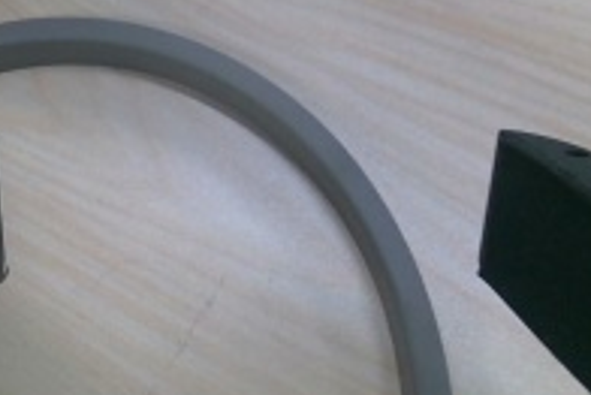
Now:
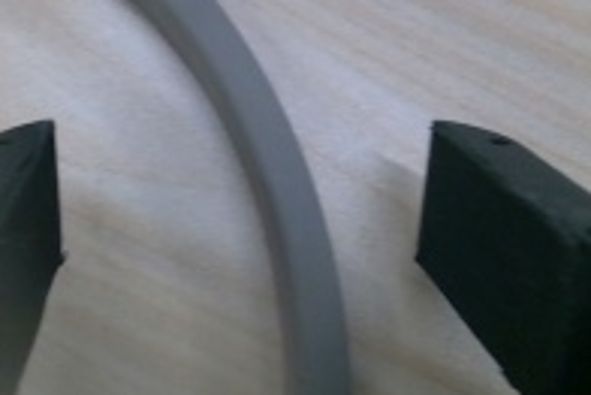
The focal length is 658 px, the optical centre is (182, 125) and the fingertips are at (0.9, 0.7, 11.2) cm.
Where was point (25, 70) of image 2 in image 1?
[217, 200]
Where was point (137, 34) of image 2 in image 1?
[293, 177]
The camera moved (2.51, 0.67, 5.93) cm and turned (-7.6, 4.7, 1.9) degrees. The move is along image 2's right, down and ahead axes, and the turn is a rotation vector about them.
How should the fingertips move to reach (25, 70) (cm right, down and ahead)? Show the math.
In image 1: (217, 200)
Lens distortion: small
Corrected for the turn = (217, 200) rotated by (7.6, -4.7, -1.9) degrees = (164, 112)
Shift in x = 164 − 25 = 139 px
Pixels from centre = 164 − 182 = -18 px
Depth = (focal length × move right − pixels from centre × move ahead) ÷ shift = (658 × 2.51 − (-18) × 5.93) ÷ 139 = (1651.58 − (-106.74)) ÷ 139 = 1758.32 ÷ 139 = 12.6 cm
Right of the camera = (x − centre x) × depth ÷ focal length = (25 − 182) × 12.6 ÷ 658 = -3.0 cm
Down from the camera = (y − centre y) × depth ÷ focal length = (70 − 125) × 12.6 ÷ 658 = -1.1 cm
From the fingertips = (right, down, depth) − fingertips = (-3.0, -1.1, 12.6) − (0.9, 0.7, 11.2) = (-3.9, -1.8, 1.4) cm
Between the fingers? no
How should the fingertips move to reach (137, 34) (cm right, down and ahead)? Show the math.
In image 1: (293, 177)
Lens distortion: small
Corrected for the turn = (293, 177) rotated by (7.6, -4.7, -1.9) degrees = (238, 87)
Shift in x = 238 − 137 = 101 px
Pixels from centre = 238 − 182 = 56 px
Depth = (focal length × move right − pixels from centre × move ahead) ÷ shift = (658 × 2.51 − 56 × 5.93) ÷ 101 = (1651.58 − 332.08) ÷ 101 = 1319.5 ÷ 101 = 13.1 cm
Right of the camera = (x − centre x) × depth ÷ focal length = (137 − 182) × 13.1 ÷ 658 = -0.9 cm
Down from the camera = (y − centre y) × depth ÷ focal length = (34 − 125) × 13.1 ÷ 658 = -1.8 cm
From the fingertips = (right, down, depth) − fingertips = (-0.9, -1.8, 13.1) − (0.9, 0.7, 11.2) = (-1.8, -2.5, 1.9) cm
Between the fingers? no
